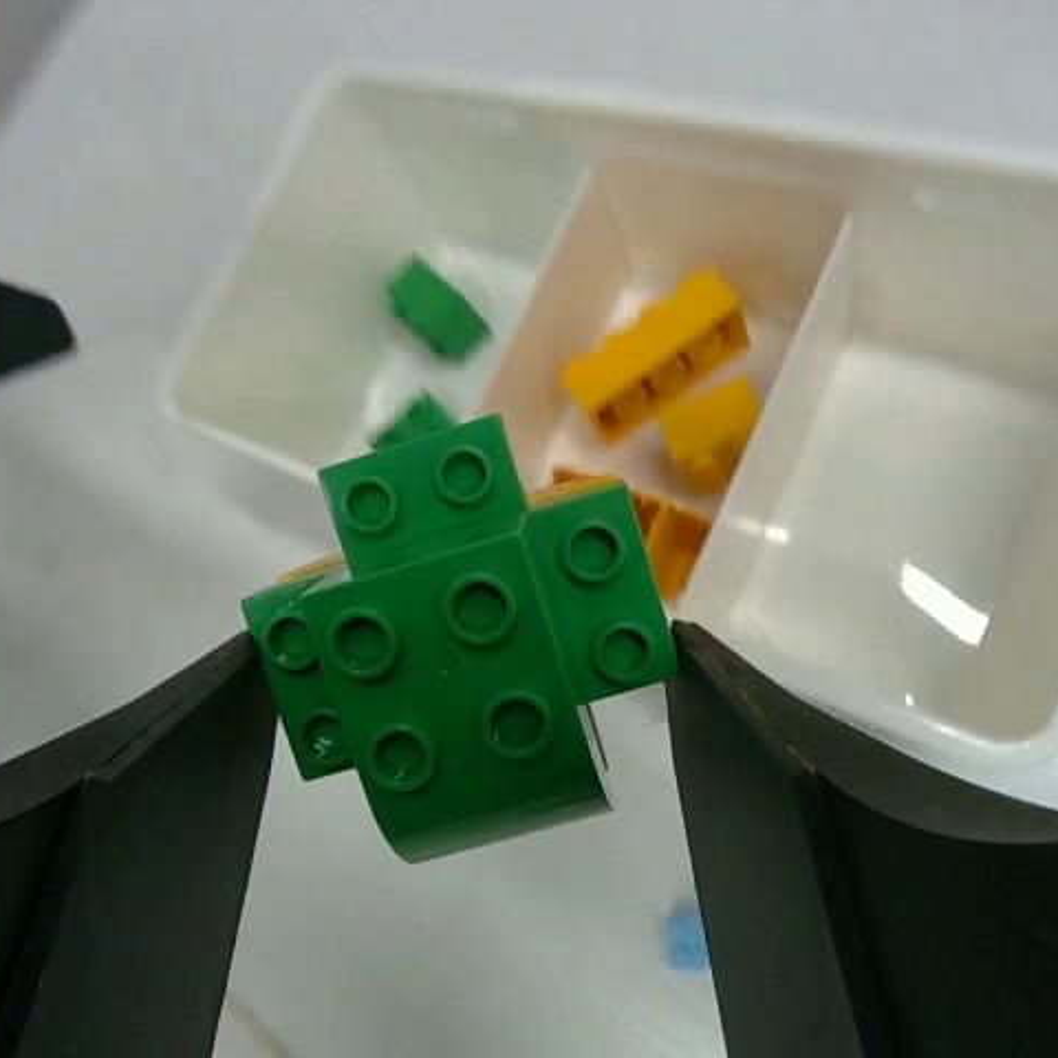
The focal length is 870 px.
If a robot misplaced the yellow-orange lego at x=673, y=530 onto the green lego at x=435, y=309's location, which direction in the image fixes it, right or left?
right
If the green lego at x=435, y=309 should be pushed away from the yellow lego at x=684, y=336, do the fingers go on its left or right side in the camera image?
right
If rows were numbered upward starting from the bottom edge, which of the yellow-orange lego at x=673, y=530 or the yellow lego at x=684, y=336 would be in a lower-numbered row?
the yellow-orange lego
